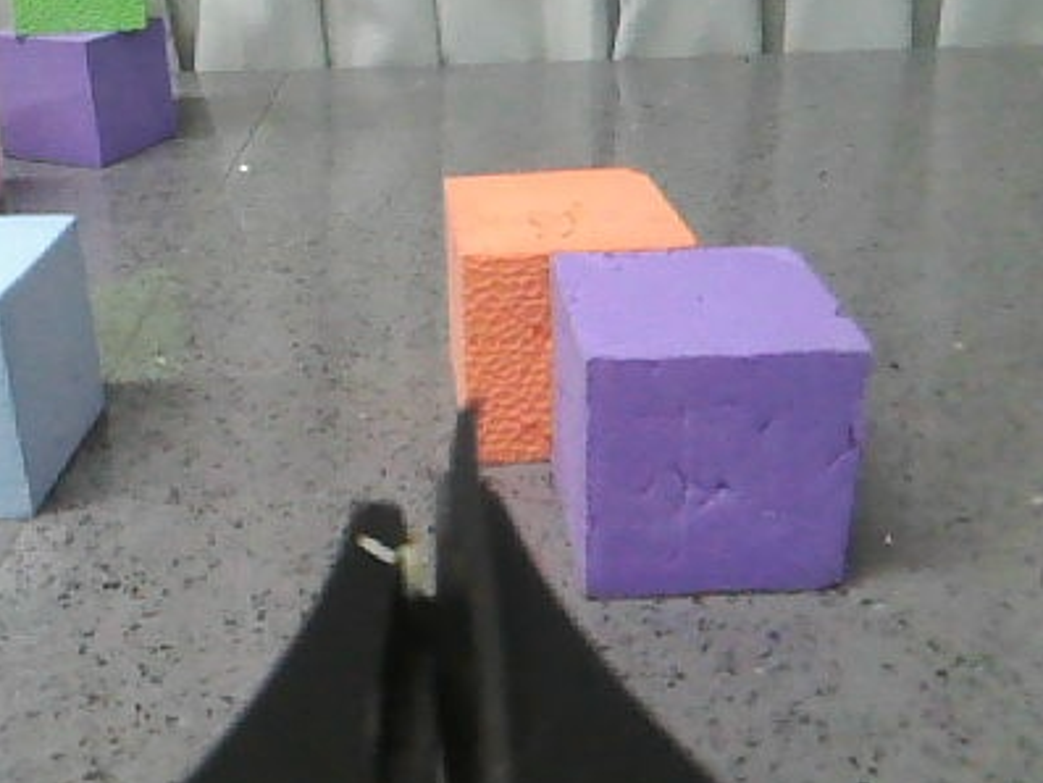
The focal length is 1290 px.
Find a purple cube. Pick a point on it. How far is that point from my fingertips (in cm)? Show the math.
Where the fingertips would meet: at (440, 598), depth ≈ 11.7 cm
Purple cube: at (710, 363), depth ≈ 26.5 cm
Ahead = object depth - fingertip depth = 26.5 - 11.7 = 14.8 cm
Right of the fingertips ≈ 5.9 cm
Down from the fingertips ≈ -0.7 cm
Total distance = √(ahead² + right² + down²) = √(14.8² + 5.9² + (-0.7)²) = 15.9 cm
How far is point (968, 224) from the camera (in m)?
0.492
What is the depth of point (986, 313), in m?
0.415
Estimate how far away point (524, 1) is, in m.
0.774
